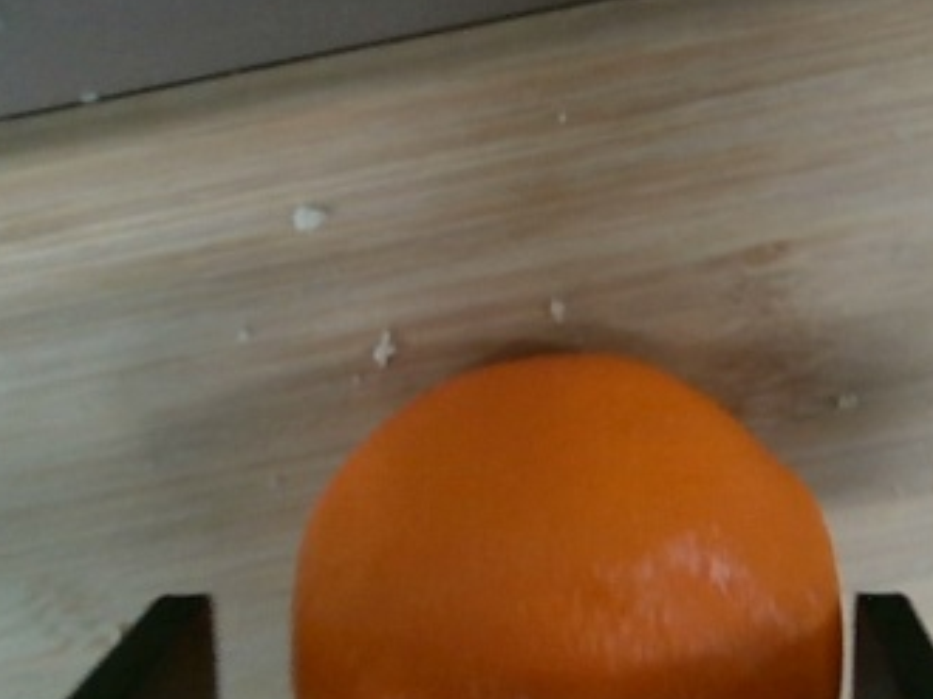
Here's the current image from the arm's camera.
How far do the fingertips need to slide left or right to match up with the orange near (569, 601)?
Right: 0.6 centimeters.

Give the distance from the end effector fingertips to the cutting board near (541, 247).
About 5.7 centimeters.

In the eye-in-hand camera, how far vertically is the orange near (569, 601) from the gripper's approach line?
Up: 2.1 centimeters.

